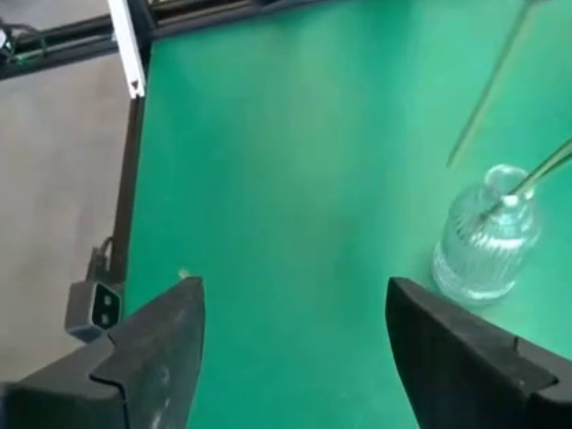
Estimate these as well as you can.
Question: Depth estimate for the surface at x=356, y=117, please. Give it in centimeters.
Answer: I'd estimate 51.0 cm.

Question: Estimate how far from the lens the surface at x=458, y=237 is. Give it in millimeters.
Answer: Somewhere near 324 mm.

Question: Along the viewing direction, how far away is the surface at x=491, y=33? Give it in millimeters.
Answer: Estimated at 549 mm.

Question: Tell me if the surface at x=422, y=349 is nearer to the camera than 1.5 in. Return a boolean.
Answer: false

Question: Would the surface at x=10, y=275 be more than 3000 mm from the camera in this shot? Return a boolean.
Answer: false

